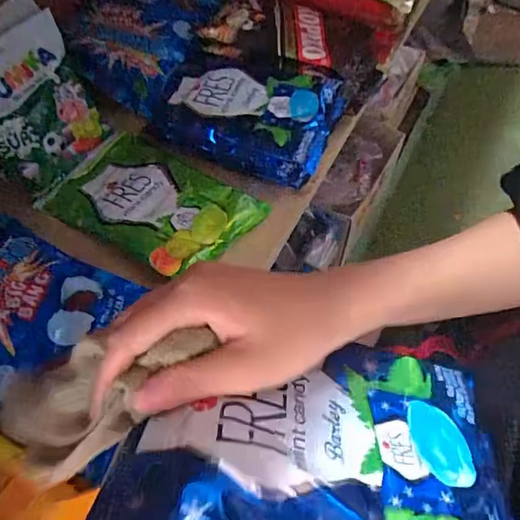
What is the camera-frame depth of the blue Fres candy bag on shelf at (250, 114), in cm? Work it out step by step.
Edge pixels: (165, 84), (329, 138)
True size parallel to the image plane: about 19.8 cm
Apparent size = sqrt((329 - 165)^2 + (138 - 84)^2) = 173 px
Focal length: about 490 px
Distance from the camera = focal length * true size / apparent size = 490 * 19.8 / 173 = 56.1 cm
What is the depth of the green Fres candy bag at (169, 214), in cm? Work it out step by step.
Edge pixels: (43, 200), (269, 213)
True size parallel to the image plane: about 24.4 cm
Apparent size = sqrt((269 - 43)^2 + (213 - 200)^2) = 226 px
Distance from the camera = focal length * true size / apparent size = 490 * 24.4 / 226 = 52.9 cm
